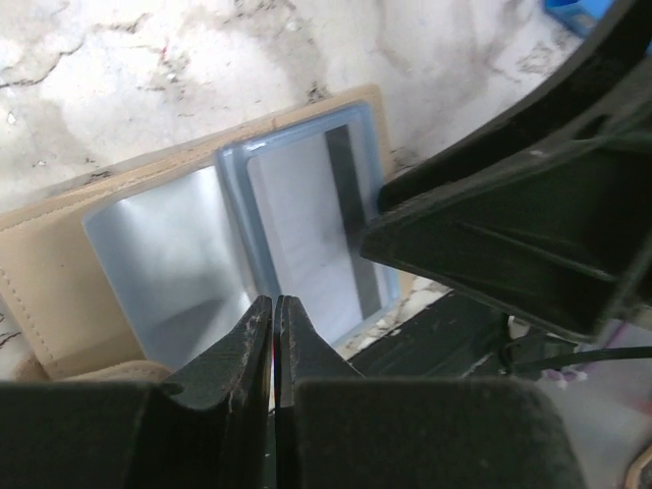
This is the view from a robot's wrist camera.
Query: Compare the depth of pixel (278,25) and pixel (645,287). Which is farther? Tell me briefly.
Result: Pixel (278,25) is the more distant one.
Query: Depth estimate for pixel (123,341), please. (in centimeters) A rough figure will do. Tell me briefly.
Result: About 14 cm.
Query: Distance of pixel (186,142) from the lens in centimeters? A rough figure will do. Tell me briefly.
Result: I'd say 15 cm.
Query: what depth is pixel (578,249) at
(in centimeters) A rough figure will do. Tell me briefly.
Result: Maybe 14 cm.
Query: Estimate the true distance between pixel (186,142) and pixel (6,243). (in centimeters) A rough figure will do. Tell me briefly.
Result: Best guess: 6 cm.
Query: distance from camera to pixel (6,243) in centimeters? A rough figure will do. Tell me briefly.
Result: 12 cm from the camera.
Query: Length of the straight line joining pixel (589,23) and pixel (645,287) in centimeters? A rough figure will do. Tell me briefly.
Result: I get 21 cm.
